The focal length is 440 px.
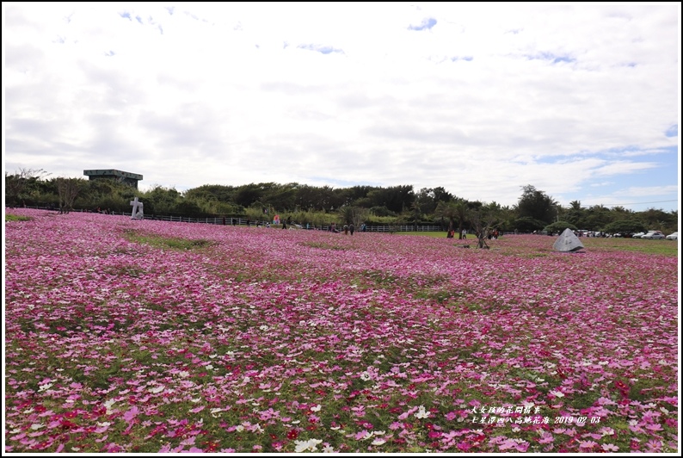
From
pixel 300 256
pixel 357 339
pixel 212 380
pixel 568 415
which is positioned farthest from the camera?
pixel 300 256

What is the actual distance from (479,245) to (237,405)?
3090cm

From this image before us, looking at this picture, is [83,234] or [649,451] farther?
[83,234]

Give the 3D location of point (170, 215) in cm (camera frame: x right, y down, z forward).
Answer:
(-2400, -187, 6150)

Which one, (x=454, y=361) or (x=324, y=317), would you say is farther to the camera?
(x=324, y=317)

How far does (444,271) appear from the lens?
766 inches

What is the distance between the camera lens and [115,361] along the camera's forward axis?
7820 millimetres

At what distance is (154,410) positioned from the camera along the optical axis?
596cm

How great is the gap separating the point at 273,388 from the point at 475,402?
306 cm

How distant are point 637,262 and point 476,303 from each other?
56.8 ft

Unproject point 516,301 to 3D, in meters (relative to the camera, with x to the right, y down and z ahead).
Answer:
(5.49, 2.28, 13.73)

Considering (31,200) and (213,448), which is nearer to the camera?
(213,448)

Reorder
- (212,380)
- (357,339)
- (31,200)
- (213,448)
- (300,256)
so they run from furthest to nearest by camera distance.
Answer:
(31,200)
(300,256)
(357,339)
(212,380)
(213,448)

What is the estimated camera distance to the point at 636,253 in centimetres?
3234

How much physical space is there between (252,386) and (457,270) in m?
14.7

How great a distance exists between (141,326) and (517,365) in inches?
310

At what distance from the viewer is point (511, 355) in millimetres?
8570

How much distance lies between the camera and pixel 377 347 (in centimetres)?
898

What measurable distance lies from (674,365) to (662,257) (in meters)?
25.3

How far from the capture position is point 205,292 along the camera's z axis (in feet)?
43.4

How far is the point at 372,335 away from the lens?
9688 millimetres

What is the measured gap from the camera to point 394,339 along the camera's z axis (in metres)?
9.44

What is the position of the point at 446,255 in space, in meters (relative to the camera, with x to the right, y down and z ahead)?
(6.55, 1.63, 27.20)
